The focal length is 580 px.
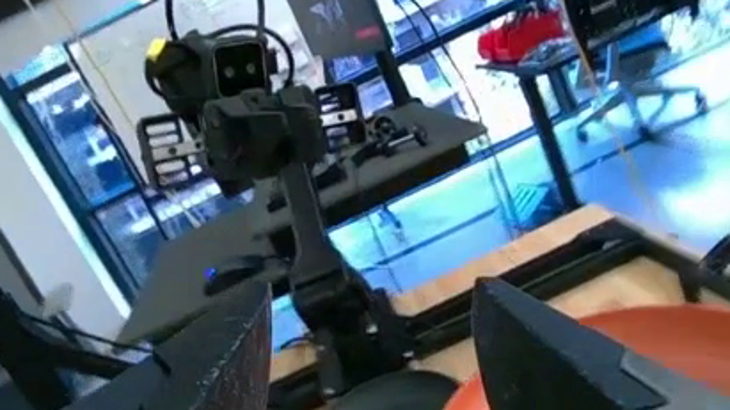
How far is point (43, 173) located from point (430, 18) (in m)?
2.52

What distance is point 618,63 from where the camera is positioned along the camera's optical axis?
340.6 centimetres

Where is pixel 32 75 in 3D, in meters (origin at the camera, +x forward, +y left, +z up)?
(3.216, 1.943, 0.759)

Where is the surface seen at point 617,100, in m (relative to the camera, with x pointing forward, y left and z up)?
(3.480, -1.460, 0.611)

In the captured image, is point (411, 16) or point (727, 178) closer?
point (727, 178)

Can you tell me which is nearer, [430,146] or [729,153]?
[430,146]

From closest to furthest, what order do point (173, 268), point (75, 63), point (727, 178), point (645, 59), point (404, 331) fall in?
point (404, 331) → point (173, 268) → point (727, 178) → point (75, 63) → point (645, 59)

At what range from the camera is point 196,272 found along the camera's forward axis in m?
1.19

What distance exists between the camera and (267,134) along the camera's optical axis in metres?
0.43

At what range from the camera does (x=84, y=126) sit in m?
3.37

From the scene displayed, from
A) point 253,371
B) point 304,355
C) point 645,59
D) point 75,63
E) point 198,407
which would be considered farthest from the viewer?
point 645,59

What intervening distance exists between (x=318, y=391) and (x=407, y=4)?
3140 mm

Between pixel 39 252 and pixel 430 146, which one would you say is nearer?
pixel 430 146

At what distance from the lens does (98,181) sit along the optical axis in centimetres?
346.6

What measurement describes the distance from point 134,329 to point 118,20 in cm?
241.5

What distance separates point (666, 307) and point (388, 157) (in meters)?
0.76

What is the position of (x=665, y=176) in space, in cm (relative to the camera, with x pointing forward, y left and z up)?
(278.3, -138.3, 13.2)

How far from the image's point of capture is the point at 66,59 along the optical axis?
3.19 m

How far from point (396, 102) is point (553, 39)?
1.34 metres

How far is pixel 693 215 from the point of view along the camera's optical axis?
2.40 m

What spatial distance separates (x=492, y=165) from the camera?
3.53 m

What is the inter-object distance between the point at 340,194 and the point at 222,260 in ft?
1.11

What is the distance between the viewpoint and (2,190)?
3.17 meters
